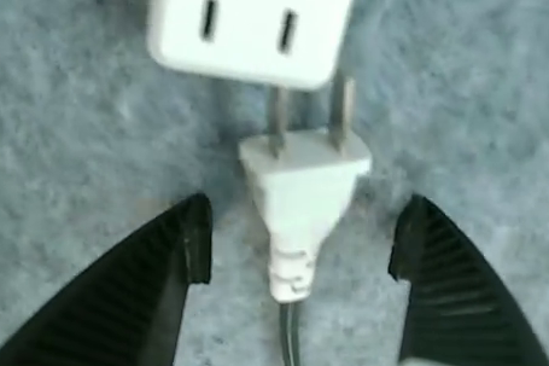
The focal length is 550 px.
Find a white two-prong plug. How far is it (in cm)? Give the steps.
Pixel: (302, 172)
Edge pixels: (255, 202), (356, 179)
Size in pixels = √((356 − 255)² + (202 − 179)²) = 104 px
Actual size ≈ 2.3 cm
Distance = focal length × actual size / size in pixels = 550 × 2.3 / 104 = 12.2 cm
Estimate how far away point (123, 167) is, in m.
0.128
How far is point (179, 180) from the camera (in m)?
0.131
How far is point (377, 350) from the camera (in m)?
0.160
